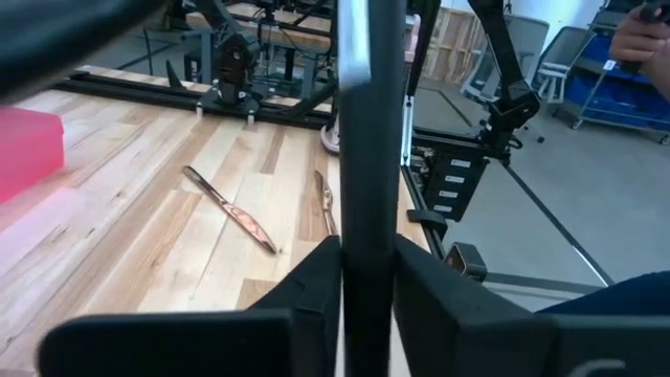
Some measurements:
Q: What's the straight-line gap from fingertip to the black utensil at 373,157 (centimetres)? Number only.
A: 4.0
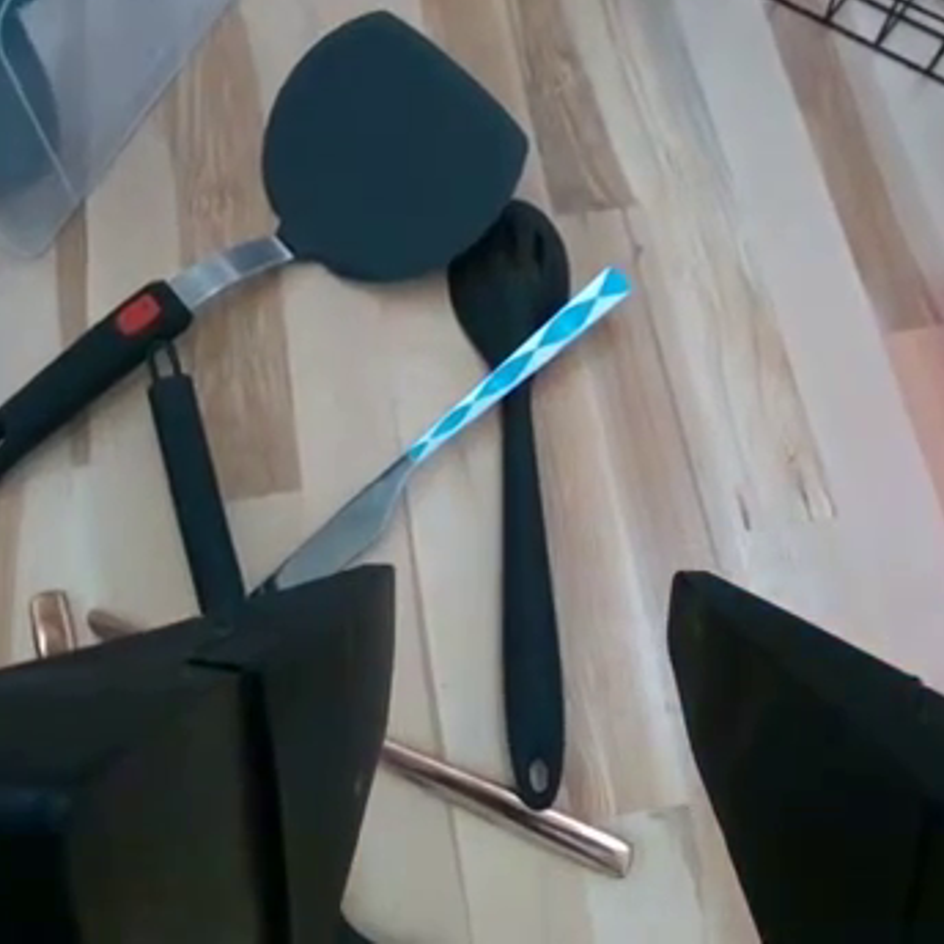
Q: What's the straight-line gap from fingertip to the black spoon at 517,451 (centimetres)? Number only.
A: 26.8
